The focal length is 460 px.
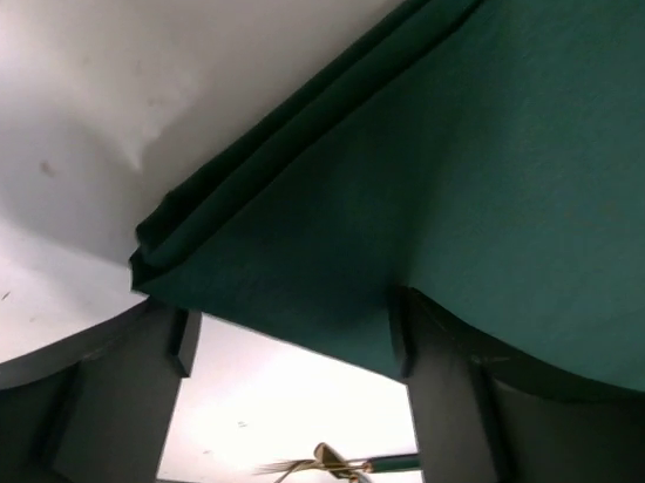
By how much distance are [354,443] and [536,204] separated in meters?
0.24

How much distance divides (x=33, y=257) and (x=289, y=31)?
0.09 metres

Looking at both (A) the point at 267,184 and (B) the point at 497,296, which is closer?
(A) the point at 267,184

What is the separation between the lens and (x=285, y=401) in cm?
23.9

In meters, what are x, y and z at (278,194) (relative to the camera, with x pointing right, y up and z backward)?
(-0.011, 0.012, -0.117)

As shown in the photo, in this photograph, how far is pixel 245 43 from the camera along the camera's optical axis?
93mm

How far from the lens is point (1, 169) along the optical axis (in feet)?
0.33

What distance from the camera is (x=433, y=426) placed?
10.9 centimetres

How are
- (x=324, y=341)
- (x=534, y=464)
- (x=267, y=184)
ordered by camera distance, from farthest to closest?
(x=324, y=341), (x=267, y=184), (x=534, y=464)

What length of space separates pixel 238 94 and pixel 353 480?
390mm

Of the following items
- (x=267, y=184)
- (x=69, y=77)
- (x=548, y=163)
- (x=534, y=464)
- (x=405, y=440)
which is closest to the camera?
(x=534, y=464)

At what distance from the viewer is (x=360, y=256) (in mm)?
144

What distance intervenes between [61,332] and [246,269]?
0.230 feet

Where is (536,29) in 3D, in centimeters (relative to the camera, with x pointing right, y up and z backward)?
(4.8, 4.7, -10.3)

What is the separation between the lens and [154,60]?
0.09m

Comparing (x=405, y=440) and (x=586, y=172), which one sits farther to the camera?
(x=405, y=440)

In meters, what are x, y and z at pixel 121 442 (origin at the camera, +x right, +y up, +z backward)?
(-0.043, -0.043, -0.097)

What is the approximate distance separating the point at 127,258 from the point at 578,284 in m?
0.18

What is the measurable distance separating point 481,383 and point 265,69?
75 mm

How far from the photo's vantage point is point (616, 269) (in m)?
0.20

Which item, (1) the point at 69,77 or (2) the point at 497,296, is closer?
(1) the point at 69,77

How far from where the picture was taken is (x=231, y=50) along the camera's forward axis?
0.307 feet

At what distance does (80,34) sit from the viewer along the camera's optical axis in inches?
3.28
